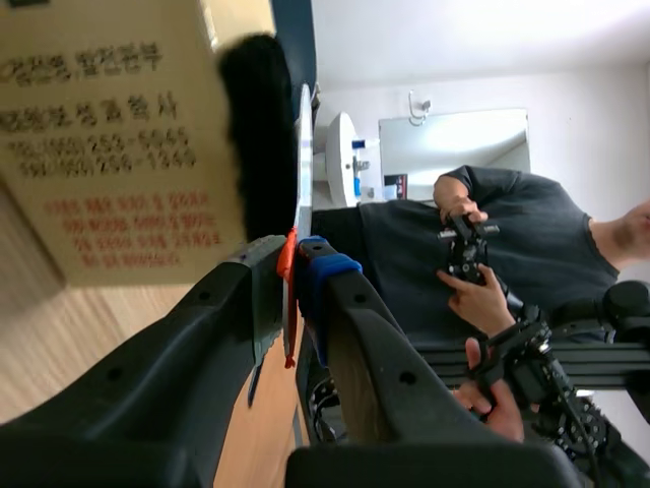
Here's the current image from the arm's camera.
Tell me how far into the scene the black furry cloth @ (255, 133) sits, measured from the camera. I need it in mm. Somewhere near 141 millimetres.
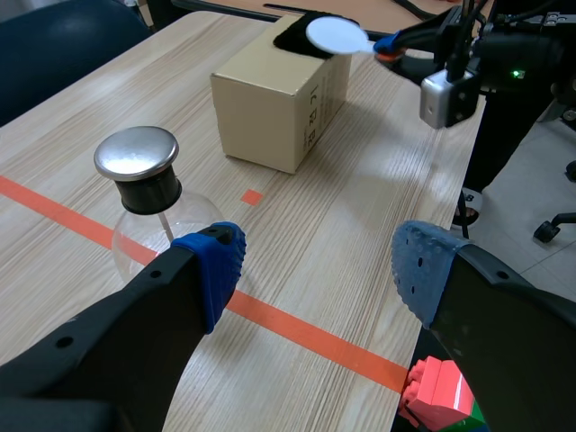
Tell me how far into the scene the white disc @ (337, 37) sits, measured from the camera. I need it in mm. Somewhere near 390 millimetres.
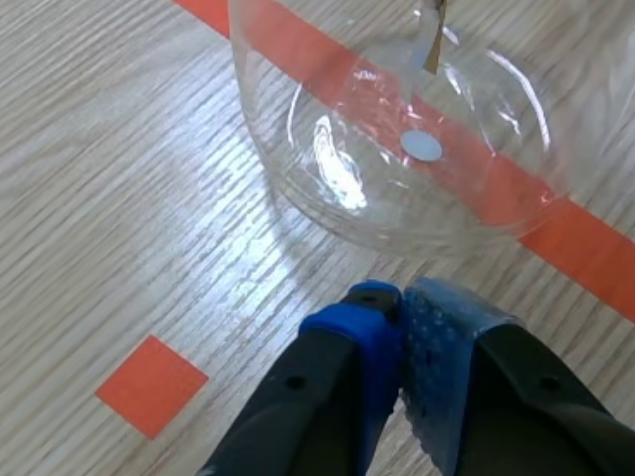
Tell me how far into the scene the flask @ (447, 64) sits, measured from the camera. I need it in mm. Somewhere near 207 millimetres.
